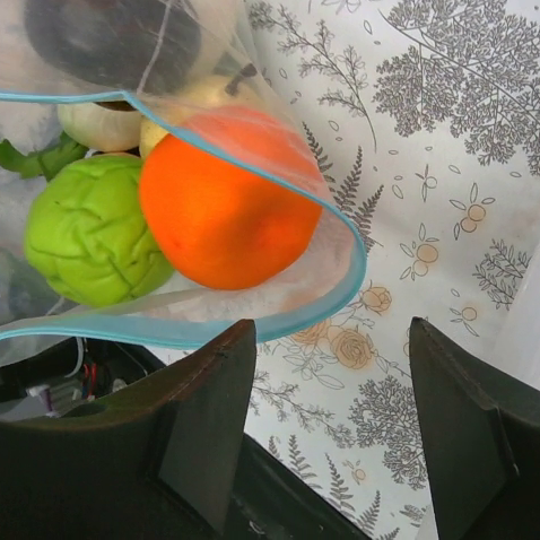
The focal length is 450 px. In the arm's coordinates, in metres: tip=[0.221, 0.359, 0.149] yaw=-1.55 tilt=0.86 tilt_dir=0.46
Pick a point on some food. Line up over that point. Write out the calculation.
Food: at (90, 243)
Spot straight below the gripper: (433, 283)
Gap right in the picture ≈ -0.101 m
Gap up in the picture ≈ 0.028 m
Picture right, in the arm's axes = (cos(yaw), sin(yaw)) = (cos(-1.55), sin(-1.55)) = (0.021, -1.000)
Picture up, in the arm's axes = (-sin(yaw), cos(yaw)) = (1.000, 0.021)
Move = gap right × picture right + gap up × picture up = -0.101 × (0.021, -1.000) + 0.028 × (1.000, 0.021) = (0.026, 0.102) m
Target = tip + move = (0.221, 0.359) + (0.026, 0.102) = (0.247, 0.461) m
Distance to move = √(0.026² + 0.102²) = 0.105 m
Already lined up (within 0.02 m)? 0.105 ≥ 0.02, so no
